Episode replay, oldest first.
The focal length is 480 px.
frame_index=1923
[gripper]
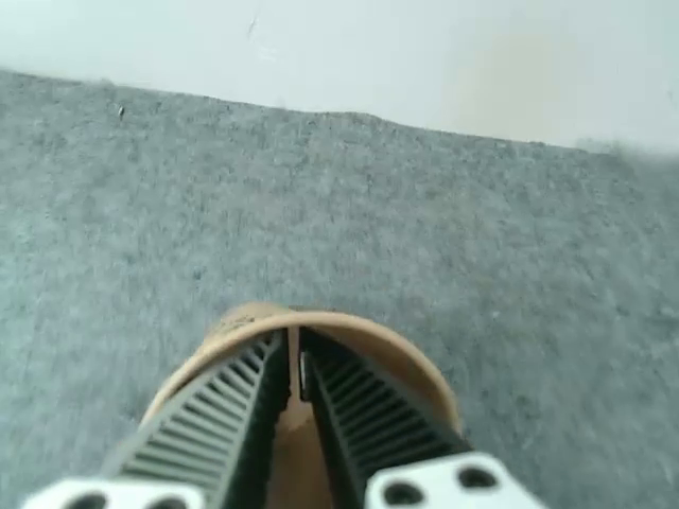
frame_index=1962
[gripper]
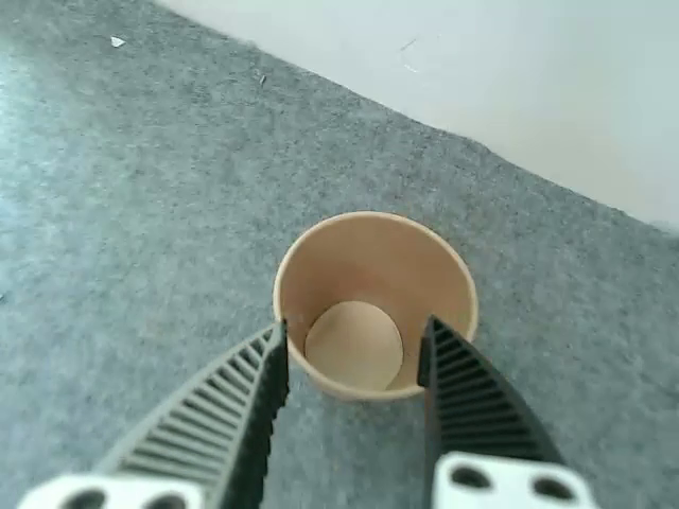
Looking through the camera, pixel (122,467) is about 79 millimeters away.
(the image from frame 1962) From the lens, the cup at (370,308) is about 251 millimeters away.
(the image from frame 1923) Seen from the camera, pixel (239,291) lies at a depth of 226 millimeters.
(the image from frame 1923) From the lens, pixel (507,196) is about 256 millimeters away.
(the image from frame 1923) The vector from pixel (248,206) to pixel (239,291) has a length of 51 millimeters.
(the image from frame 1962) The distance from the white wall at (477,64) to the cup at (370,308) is 153 millimeters.
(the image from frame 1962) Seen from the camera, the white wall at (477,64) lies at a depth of 275 millimeters.
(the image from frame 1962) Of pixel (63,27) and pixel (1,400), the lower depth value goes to pixel (1,400).
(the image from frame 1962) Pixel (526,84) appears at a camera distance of 275 millimeters.
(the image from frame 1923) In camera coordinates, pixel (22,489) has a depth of 180 millimeters.
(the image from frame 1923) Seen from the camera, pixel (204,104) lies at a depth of 295 millimeters.
